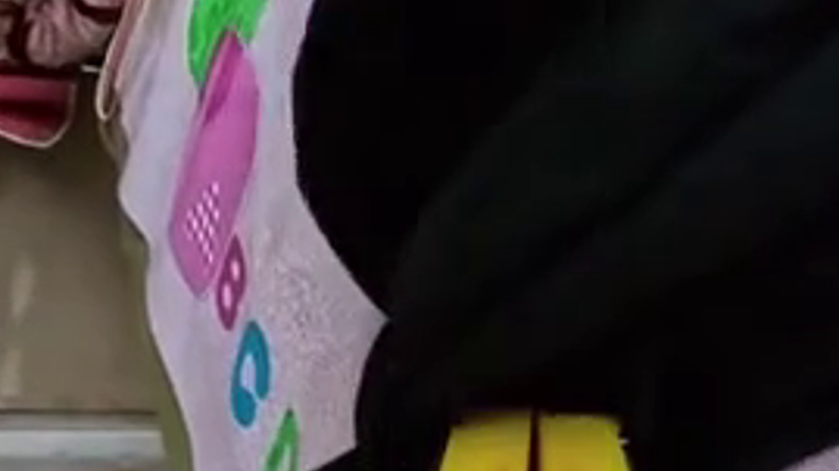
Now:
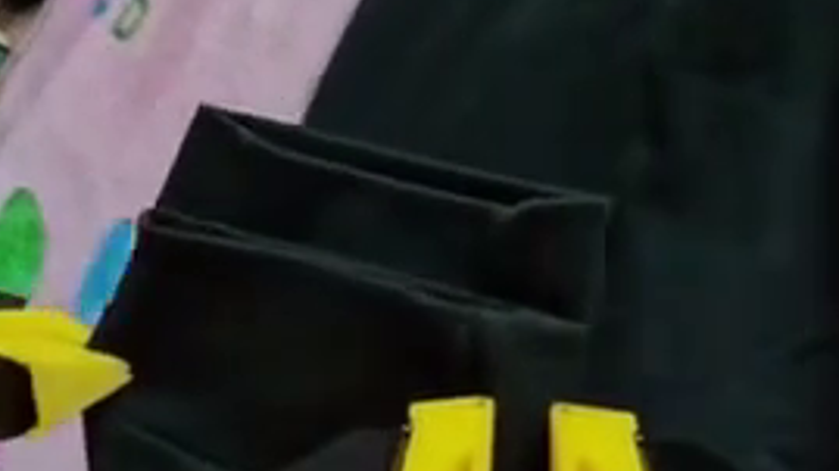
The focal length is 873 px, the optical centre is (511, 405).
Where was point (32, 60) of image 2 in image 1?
out of view
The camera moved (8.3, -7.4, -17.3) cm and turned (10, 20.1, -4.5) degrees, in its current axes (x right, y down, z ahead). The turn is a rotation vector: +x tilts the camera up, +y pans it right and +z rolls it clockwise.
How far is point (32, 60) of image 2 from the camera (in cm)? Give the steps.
Match in image 1: out of view, so can't triangulate
Estimated depth ≈ 63.3 cm
